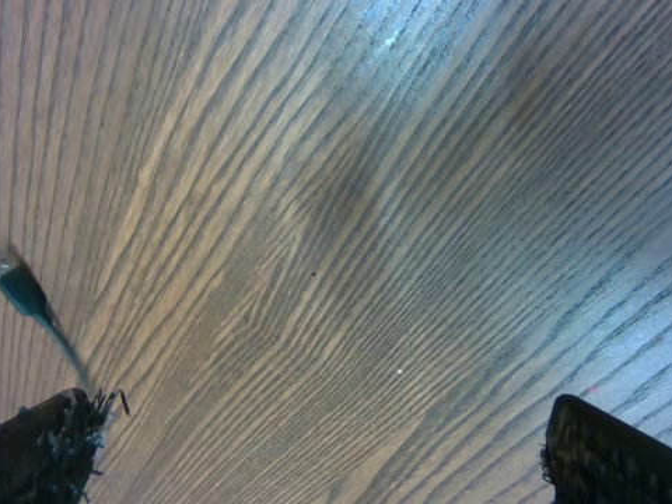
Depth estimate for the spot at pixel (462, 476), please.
~21.1 centimeters

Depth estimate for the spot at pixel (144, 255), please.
~21.8 centimeters

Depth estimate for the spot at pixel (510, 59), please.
~13.6 centimeters

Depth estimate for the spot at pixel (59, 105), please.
~19.8 centimeters

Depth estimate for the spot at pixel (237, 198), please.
~18.8 centimeters

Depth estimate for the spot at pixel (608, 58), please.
~12.8 centimeters

